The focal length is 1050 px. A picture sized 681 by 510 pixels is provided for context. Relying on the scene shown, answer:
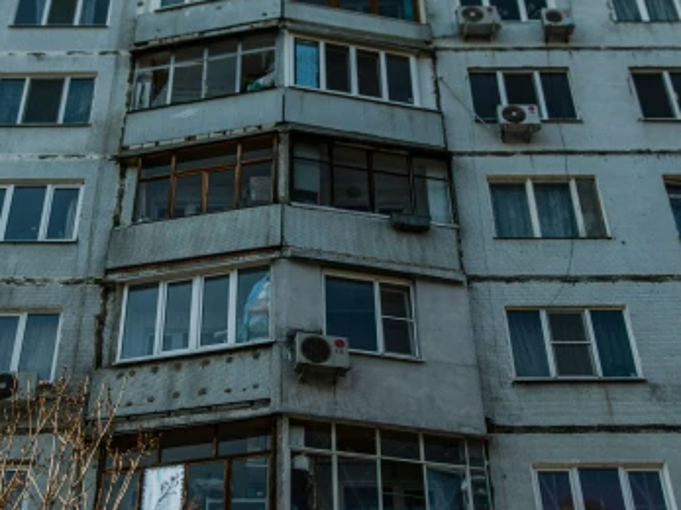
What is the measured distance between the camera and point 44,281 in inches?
698

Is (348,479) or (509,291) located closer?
(348,479)

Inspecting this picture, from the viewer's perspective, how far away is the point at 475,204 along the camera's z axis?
19097mm

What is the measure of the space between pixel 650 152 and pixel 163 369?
10.2 m

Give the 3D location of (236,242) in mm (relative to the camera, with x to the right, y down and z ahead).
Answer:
(-1727, -210, 17213)

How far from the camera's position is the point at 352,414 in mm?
15563

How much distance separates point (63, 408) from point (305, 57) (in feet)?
27.9

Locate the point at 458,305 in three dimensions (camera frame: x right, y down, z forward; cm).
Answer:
(194, 83, 1749)

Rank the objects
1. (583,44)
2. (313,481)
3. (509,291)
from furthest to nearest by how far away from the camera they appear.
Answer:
1. (583,44)
2. (509,291)
3. (313,481)

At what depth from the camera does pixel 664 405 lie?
55.1 ft

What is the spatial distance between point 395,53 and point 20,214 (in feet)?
26.4

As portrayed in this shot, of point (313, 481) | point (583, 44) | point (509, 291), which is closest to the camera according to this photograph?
point (313, 481)

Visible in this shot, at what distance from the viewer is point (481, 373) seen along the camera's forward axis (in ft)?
55.8

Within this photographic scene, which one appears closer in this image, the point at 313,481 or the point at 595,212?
the point at 313,481

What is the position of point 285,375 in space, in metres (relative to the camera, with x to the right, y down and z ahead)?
(-0.83, 1.80, 15.53)

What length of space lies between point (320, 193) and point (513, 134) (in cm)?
417

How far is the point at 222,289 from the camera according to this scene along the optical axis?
1697 cm

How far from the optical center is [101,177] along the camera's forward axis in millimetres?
19179

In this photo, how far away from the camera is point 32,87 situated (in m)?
20.8

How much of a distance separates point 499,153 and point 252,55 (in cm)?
514

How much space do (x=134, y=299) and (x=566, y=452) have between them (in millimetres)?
7357

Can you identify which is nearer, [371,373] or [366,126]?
[371,373]

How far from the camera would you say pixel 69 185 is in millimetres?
19178
